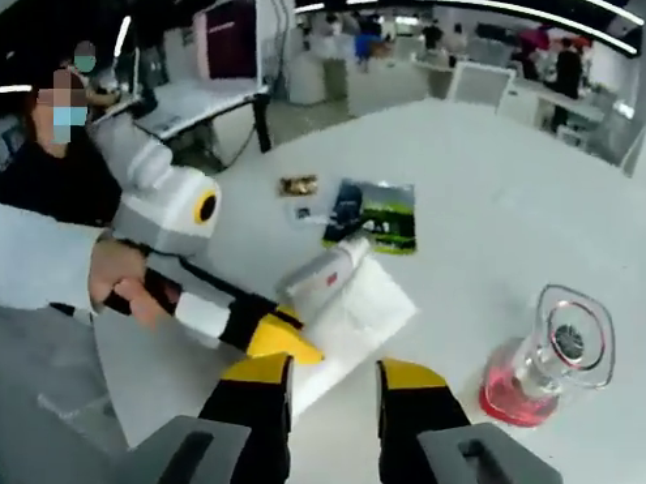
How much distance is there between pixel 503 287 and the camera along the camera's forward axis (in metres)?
0.264

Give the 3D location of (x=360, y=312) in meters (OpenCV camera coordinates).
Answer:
(0.026, 0.050, 0.189)

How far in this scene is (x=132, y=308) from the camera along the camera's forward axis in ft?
0.567

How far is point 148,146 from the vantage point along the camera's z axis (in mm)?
163

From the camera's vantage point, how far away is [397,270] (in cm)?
30.2

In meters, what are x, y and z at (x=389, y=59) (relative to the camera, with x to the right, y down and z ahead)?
(0.633, -1.786, 2.222)

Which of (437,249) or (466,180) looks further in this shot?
(466,180)

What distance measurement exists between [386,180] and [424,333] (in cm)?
28.2

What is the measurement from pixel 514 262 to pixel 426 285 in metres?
0.131

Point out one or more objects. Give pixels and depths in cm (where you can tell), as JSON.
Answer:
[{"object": "white desk", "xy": [527, 205], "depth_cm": 37.1}, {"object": "pink-bottomed glass bottle", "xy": [548, 368]}, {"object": "monitor", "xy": [227, 35], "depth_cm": 49.5}]

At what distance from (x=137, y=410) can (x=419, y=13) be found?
4992mm

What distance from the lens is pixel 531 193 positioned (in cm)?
39.7

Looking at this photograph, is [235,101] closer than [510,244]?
No

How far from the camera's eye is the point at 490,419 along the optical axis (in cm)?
16.4

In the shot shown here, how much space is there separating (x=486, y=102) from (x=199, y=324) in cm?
192.7

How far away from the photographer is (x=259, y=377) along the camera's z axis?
0.087 m

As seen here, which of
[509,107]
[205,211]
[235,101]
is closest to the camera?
[205,211]

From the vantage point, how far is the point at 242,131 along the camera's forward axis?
185.8 cm
